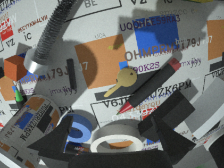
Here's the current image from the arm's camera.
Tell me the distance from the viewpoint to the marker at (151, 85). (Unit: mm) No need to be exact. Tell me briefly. About 156 mm from the camera.
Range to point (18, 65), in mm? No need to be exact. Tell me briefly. Close to 131 mm.
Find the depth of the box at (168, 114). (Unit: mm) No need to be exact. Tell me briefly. Approximately 165 mm.
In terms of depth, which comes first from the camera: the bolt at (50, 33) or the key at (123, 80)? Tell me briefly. That would be the bolt.
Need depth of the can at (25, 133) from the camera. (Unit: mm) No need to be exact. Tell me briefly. Depth: 108 mm.
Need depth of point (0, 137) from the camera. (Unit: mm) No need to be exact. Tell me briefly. Its depth is about 84 mm.
